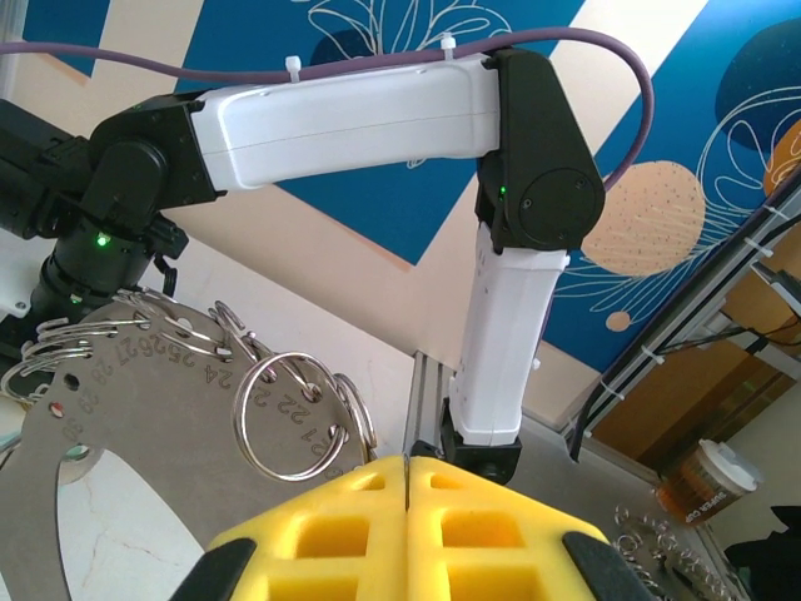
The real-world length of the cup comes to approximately 140 mm.
